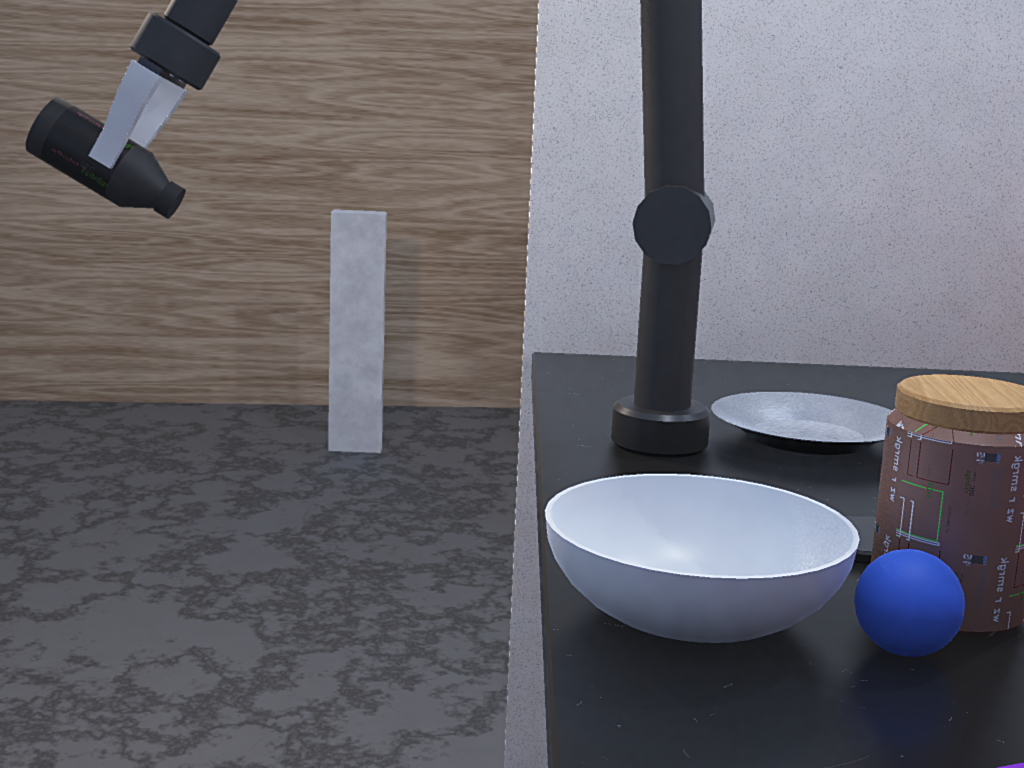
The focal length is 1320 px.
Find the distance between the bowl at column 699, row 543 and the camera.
approx. 81.0 centimetres

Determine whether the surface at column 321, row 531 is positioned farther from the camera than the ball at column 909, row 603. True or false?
true

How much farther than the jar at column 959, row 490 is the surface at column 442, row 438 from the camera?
approx. 282.8 centimetres

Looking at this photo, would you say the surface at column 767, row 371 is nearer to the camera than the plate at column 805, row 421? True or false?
false

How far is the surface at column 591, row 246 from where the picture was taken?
approx. 141.3 centimetres

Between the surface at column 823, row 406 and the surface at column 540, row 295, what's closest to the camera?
the surface at column 823, row 406

